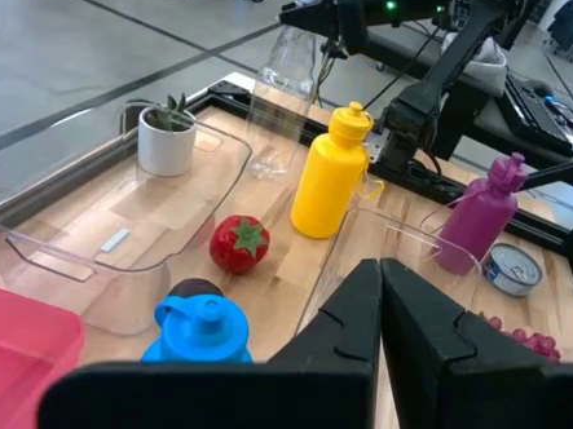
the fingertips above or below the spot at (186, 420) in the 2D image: above
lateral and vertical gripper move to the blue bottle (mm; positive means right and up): (-84, -79)
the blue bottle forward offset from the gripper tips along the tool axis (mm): 88
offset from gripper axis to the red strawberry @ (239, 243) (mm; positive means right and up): (-125, -148)
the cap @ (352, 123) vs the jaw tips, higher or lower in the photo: higher
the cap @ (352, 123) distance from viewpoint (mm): 502
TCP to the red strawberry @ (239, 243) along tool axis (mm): 324
